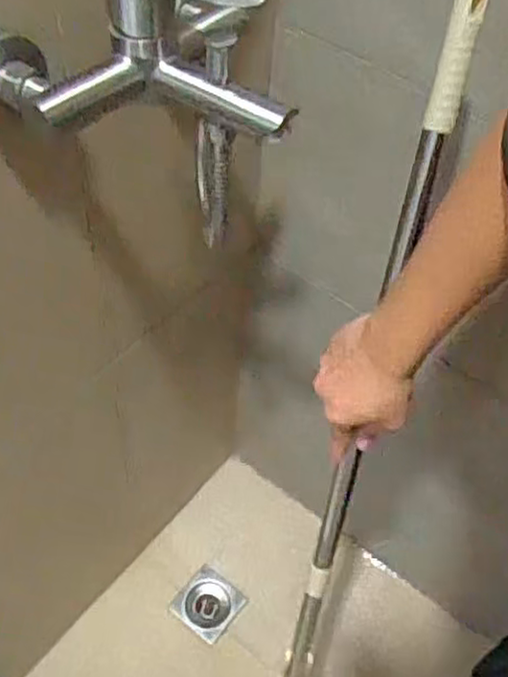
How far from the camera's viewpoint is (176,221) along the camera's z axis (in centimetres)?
87.5

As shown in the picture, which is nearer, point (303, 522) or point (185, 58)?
point (185, 58)

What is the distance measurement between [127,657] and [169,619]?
0.093 meters

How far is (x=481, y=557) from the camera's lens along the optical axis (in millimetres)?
996

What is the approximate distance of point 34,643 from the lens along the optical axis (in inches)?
43.77

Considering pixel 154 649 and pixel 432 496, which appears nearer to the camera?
pixel 432 496

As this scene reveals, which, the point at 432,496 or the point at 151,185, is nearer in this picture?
the point at 151,185

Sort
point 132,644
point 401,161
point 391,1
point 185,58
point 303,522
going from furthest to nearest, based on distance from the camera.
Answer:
1. point 303,522
2. point 132,644
3. point 401,161
4. point 391,1
5. point 185,58

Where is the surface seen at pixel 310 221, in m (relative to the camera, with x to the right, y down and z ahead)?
(0.071, -0.144, 0.858)

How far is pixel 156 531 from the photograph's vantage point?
1.222m

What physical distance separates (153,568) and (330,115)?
34.05 inches

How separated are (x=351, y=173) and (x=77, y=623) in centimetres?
88.3

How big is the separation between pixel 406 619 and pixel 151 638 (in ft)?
1.517

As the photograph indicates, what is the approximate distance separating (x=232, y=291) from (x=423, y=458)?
0.356m

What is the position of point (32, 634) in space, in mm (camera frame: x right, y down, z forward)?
(-374, 500, 1114)

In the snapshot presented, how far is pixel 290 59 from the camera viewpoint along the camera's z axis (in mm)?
660

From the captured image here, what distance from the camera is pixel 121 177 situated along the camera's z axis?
81.7 centimetres

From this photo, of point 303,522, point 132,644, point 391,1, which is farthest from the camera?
point 303,522

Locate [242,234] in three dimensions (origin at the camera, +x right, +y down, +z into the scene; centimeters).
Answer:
(-1.5, -13.2, 88.0)

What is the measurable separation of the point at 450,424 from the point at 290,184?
14.69 inches

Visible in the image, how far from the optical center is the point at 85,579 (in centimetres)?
116.4

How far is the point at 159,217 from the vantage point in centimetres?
86.6

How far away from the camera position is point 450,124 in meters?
0.503
